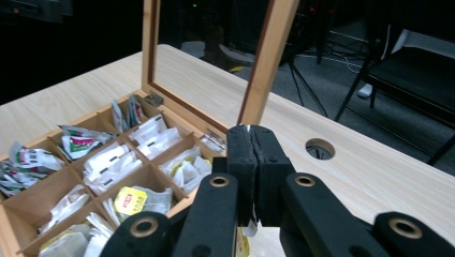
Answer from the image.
- To pick up the yellow tag at 131,197, how wide is it across? (in cm)
- 3 centimetres.
